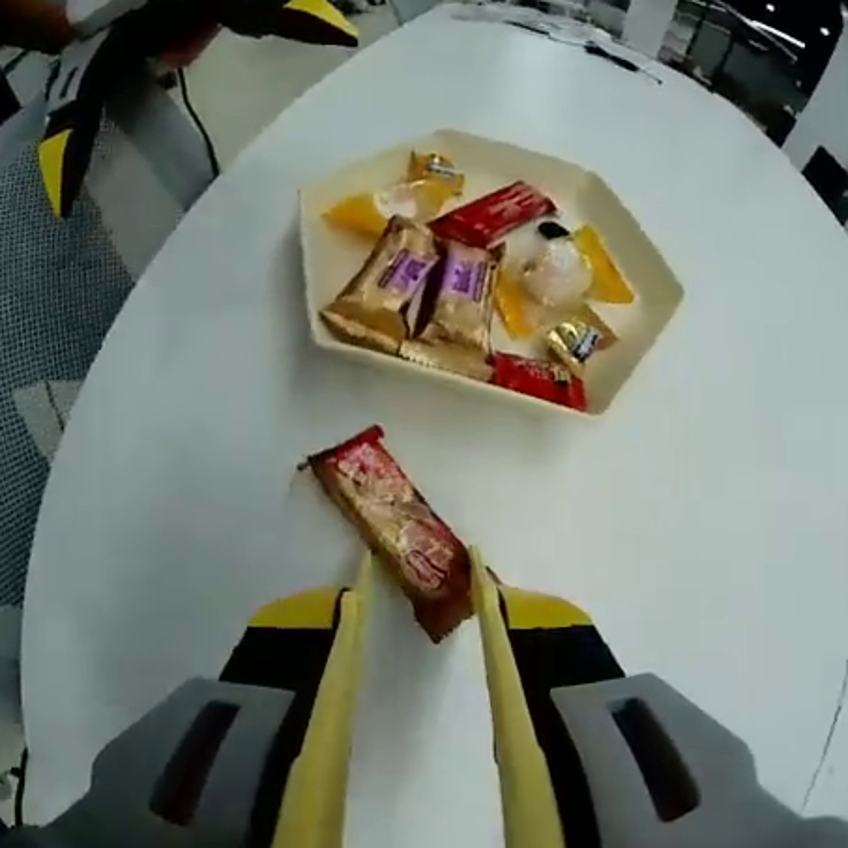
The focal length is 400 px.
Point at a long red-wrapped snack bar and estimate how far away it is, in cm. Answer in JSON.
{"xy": [390, 534], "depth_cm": 14.0}
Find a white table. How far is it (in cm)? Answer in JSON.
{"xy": [731, 487], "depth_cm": 17.2}
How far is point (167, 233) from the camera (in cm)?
24.0
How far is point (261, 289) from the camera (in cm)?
19.6
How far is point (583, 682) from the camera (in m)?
0.060
